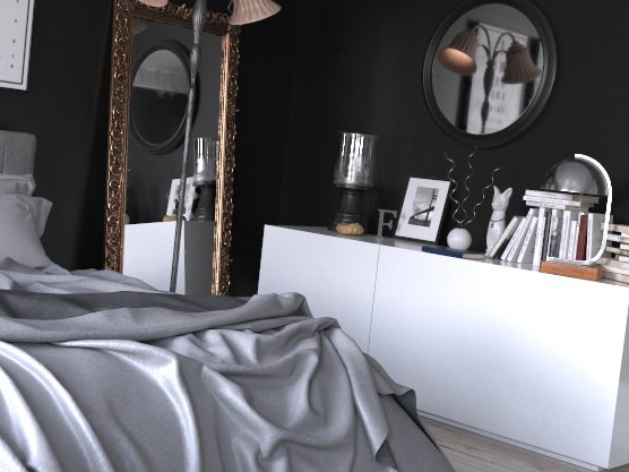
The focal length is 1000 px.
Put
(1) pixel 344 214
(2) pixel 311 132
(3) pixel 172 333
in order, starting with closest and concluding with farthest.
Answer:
(3) pixel 172 333, (1) pixel 344 214, (2) pixel 311 132

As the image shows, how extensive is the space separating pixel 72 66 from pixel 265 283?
1.75m

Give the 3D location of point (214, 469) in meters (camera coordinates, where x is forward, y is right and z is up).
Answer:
(2.99, -0.30, -0.69)

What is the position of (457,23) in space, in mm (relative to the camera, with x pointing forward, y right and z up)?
(6034, 856, 1276)

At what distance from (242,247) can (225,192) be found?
1.70 ft

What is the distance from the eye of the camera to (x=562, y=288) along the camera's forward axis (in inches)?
191

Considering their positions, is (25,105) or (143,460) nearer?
(143,460)

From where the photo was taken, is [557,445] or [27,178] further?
[27,178]

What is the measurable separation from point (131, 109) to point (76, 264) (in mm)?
977

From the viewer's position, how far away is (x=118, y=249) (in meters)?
5.89

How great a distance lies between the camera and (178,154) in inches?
244

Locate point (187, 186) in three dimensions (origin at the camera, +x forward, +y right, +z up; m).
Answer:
(6.27, -0.80, 0.31)

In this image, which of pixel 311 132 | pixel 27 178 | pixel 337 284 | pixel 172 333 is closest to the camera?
pixel 172 333

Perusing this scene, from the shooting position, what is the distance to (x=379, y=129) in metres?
6.47

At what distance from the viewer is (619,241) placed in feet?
16.4

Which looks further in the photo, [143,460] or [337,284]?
[337,284]

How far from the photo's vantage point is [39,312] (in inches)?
128

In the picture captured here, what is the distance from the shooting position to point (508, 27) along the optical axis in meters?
5.79

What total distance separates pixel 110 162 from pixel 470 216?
2146mm

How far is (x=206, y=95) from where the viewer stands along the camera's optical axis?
6354 mm

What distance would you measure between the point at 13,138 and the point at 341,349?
256cm

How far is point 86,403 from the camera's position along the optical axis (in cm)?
279

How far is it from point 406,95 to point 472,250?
1.09 metres
